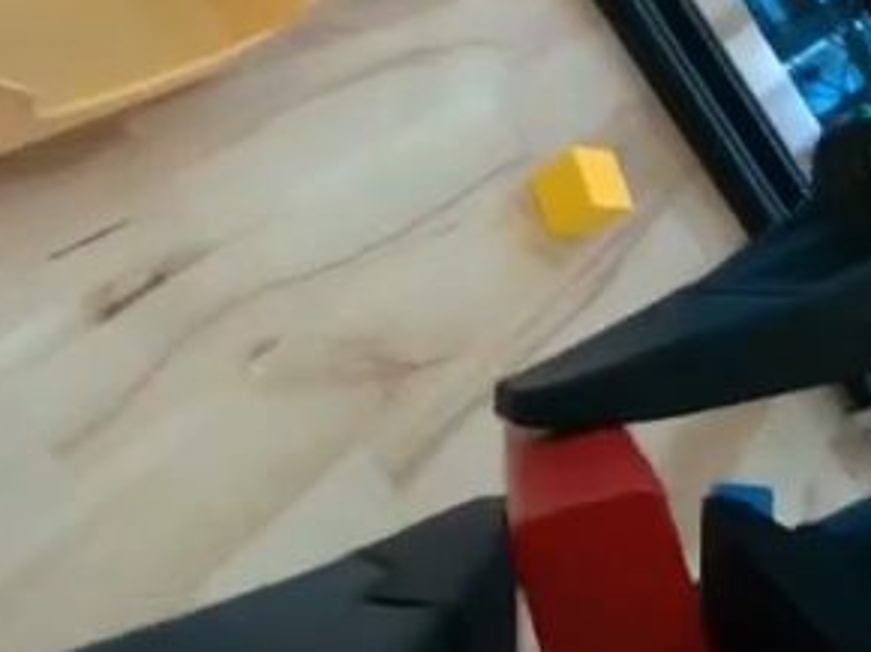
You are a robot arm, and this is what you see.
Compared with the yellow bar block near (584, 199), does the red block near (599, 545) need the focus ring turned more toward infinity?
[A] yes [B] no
[B] no

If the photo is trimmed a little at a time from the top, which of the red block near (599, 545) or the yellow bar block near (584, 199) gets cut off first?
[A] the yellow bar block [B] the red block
[A] the yellow bar block

